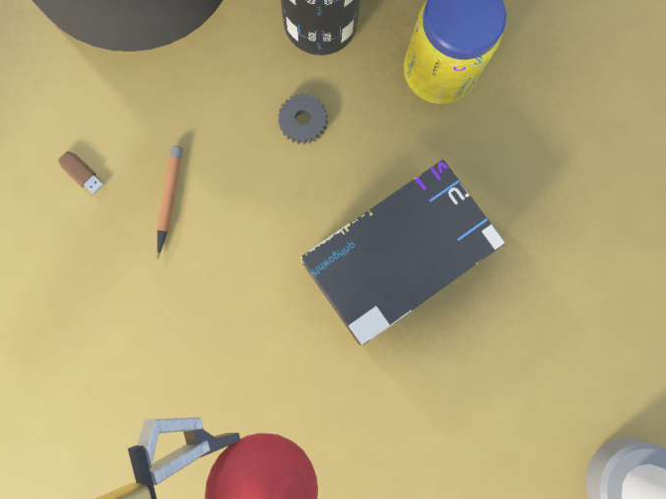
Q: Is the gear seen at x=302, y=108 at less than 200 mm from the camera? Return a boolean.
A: false
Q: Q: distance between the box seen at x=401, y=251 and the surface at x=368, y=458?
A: 178 mm
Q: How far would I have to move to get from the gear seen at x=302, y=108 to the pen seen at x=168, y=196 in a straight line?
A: 140 mm
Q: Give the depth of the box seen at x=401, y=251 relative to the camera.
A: 488 mm
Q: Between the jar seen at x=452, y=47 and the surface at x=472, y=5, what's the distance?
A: 37 mm
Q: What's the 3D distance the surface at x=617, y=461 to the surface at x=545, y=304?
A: 138 mm
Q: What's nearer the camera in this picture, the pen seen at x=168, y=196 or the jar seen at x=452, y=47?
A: the jar
